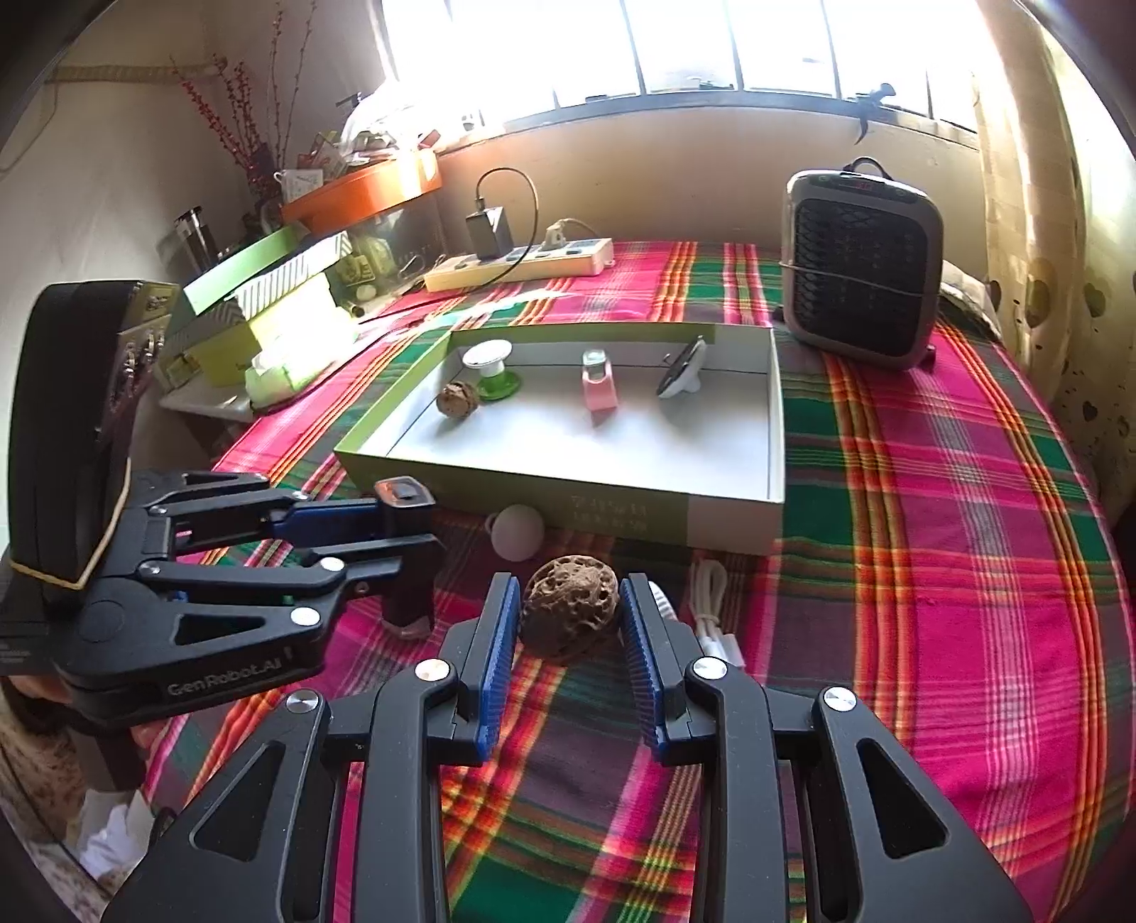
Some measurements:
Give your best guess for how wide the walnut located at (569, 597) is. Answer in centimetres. Around 2.3cm.
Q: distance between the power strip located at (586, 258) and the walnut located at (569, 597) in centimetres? Around 44.2cm.
